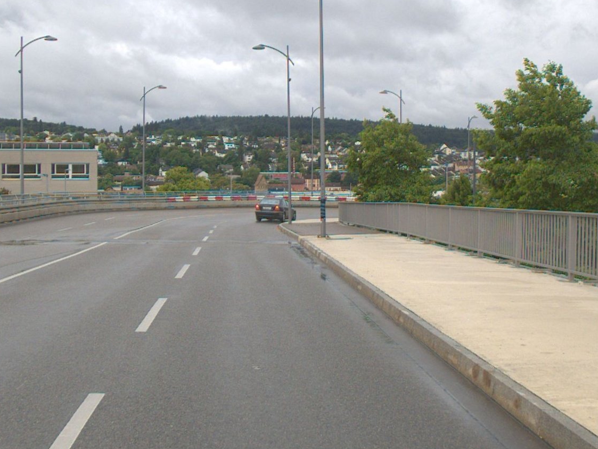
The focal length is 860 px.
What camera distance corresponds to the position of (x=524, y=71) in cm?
2977

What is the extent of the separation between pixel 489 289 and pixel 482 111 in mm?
19446

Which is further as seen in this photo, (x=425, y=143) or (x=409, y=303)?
(x=425, y=143)

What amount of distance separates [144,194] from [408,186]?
2879cm

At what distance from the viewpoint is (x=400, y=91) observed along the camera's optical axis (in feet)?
202

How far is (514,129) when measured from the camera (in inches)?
1174

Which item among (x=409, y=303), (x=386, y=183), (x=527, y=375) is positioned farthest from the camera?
(x=386, y=183)

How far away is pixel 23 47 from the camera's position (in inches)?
1651

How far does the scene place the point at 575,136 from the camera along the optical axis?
1098 inches

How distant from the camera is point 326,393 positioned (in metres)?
6.75

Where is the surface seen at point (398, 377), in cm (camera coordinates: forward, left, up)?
(730, -83, -122)

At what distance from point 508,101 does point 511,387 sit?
2451 cm

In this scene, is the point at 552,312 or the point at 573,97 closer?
the point at 552,312

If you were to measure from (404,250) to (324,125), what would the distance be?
8.01 metres

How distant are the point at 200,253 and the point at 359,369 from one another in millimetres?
14044

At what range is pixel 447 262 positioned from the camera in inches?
638

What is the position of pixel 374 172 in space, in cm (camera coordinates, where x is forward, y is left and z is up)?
(3858, -337, 222)

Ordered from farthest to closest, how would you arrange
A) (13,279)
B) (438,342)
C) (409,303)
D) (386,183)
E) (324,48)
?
(386,183) → (324,48) → (13,279) → (409,303) → (438,342)

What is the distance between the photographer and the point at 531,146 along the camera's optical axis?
2947 cm

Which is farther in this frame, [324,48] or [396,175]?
[396,175]

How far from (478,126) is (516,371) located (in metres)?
23.7

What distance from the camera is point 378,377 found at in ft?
23.7

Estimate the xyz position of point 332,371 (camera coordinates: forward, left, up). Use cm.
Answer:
(745, -28, -120)
